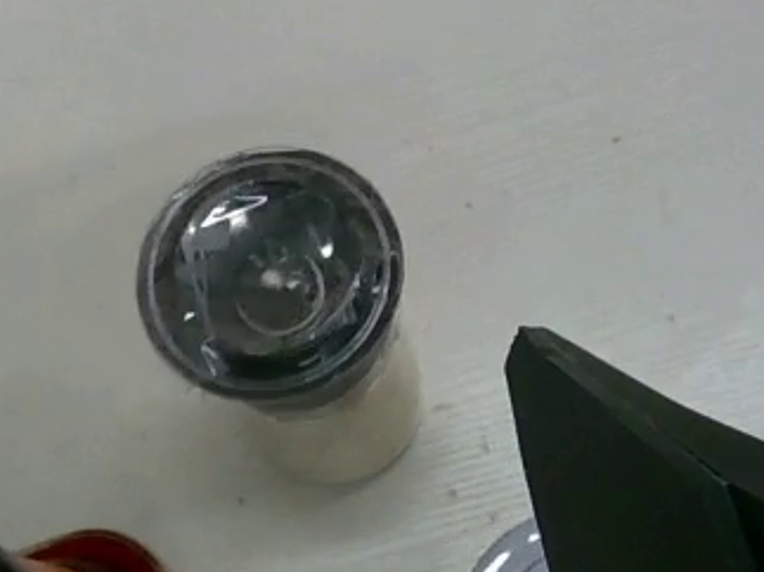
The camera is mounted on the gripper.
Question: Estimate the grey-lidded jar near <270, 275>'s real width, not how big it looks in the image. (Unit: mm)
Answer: ~57 millimeters.

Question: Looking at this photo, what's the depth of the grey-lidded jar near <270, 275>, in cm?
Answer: ~21.2 centimeters.

